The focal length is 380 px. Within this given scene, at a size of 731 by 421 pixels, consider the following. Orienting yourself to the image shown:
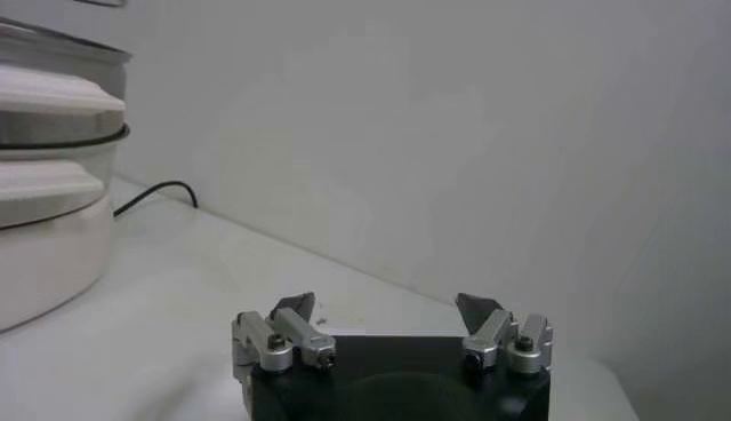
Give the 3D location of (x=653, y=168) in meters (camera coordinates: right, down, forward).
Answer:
(0.323, -0.052, 0.427)

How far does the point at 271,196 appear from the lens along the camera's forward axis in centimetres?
58.7

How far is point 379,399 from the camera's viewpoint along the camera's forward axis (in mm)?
127

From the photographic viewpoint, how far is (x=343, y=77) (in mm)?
514

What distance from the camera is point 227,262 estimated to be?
1.579ft

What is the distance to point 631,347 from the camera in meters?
0.478

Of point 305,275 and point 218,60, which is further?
point 218,60

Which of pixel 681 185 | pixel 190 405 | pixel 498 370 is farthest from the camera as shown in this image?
pixel 681 185

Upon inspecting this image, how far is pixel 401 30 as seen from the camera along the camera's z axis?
478mm

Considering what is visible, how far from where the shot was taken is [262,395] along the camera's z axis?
0.437ft

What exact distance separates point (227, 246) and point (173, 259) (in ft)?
0.266

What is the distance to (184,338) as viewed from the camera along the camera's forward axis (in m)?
0.330

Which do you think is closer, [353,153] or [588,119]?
[588,119]

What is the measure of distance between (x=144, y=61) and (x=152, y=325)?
0.479m

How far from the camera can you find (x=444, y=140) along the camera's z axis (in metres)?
0.490

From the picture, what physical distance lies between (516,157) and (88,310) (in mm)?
478

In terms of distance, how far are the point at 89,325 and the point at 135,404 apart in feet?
0.335

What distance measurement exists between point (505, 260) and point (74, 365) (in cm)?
45.8

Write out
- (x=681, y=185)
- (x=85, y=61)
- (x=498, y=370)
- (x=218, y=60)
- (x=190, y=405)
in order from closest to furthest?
(x=498, y=370)
(x=190, y=405)
(x=85, y=61)
(x=681, y=185)
(x=218, y=60)

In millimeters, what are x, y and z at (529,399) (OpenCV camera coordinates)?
(56, 65, 133)

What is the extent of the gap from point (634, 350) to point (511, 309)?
0.155 metres

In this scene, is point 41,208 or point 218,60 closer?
point 41,208

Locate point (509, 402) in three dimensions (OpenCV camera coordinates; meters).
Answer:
(0.049, 0.065, 0.131)
